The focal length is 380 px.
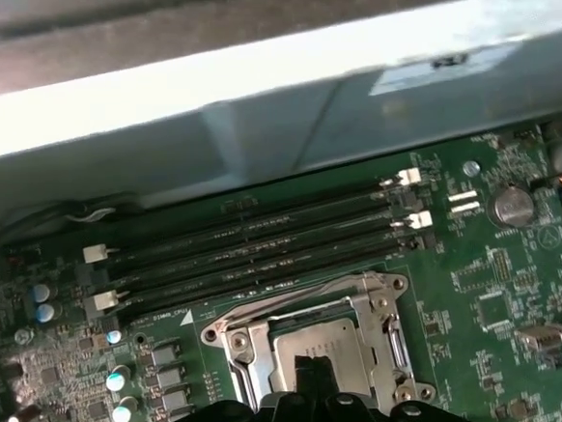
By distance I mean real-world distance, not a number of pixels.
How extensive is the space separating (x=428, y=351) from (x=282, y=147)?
13.1 cm

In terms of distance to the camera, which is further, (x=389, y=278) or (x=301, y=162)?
(x=389, y=278)

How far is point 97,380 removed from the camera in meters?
0.176

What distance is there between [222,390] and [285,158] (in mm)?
114

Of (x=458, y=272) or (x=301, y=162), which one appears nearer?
(x=301, y=162)

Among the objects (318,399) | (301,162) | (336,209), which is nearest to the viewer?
(318,399)

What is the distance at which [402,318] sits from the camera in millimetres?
186

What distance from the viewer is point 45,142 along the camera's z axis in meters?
0.036

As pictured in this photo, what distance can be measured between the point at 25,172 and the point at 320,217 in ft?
0.394

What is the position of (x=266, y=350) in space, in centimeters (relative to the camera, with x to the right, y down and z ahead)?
(-0.7, 6.4, 17.4)

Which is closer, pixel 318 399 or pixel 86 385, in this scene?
pixel 318 399

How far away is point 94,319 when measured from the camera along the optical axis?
0.178 m

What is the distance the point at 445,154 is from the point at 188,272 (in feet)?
0.460

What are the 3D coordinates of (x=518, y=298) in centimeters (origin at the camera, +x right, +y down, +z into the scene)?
(12.2, 4.5, 19.0)

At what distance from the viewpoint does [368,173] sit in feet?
0.617

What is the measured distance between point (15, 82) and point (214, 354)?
0.165 m

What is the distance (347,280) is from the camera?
183 mm

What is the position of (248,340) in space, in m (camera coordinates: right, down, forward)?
(-0.015, 0.060, 0.175)

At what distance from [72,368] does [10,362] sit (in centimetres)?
2.8

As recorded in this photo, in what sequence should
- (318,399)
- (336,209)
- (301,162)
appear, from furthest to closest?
1. (336,209)
2. (301,162)
3. (318,399)

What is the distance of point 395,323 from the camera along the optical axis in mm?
179

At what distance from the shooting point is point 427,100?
0.108 m

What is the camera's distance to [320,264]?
183 millimetres
